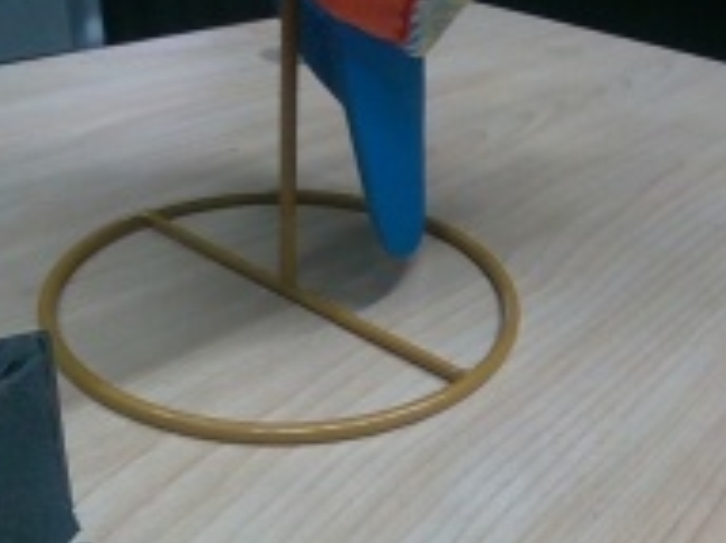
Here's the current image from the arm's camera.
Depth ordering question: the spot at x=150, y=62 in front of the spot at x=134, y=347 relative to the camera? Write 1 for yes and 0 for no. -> 0
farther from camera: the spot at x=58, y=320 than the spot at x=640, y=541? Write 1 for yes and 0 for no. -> 1
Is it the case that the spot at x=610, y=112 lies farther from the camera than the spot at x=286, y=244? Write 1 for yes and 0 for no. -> 1
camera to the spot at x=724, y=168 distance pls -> 42.4 centimeters.
